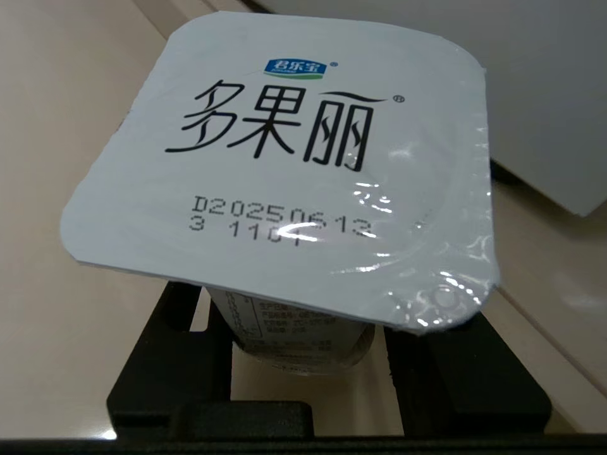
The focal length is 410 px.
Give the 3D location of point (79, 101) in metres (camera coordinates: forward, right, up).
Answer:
(0.181, -0.103, 0.058)

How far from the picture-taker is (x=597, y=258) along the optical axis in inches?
7.05

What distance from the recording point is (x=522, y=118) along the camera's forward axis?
152 mm

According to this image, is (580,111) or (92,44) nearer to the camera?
(580,111)

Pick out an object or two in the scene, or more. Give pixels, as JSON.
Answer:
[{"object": "sealed yogurt cup", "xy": [279, 184]}]

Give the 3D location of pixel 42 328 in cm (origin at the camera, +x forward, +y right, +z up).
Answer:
(12.2, -8.2, -3.2)

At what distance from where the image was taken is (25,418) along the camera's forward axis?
0.354 feet

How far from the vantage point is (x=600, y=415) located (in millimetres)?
142

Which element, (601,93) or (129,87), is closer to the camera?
(601,93)

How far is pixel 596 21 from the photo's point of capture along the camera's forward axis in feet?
0.407

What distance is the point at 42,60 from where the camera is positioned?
0.193 metres

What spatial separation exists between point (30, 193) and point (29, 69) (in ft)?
0.263

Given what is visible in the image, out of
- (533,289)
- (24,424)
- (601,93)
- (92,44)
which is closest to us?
(24,424)

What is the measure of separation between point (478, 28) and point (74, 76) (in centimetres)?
17.7

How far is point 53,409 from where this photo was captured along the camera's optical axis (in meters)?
0.111

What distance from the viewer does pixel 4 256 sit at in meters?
0.133

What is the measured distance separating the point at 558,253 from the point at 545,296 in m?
0.024

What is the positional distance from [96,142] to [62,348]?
9.0 cm
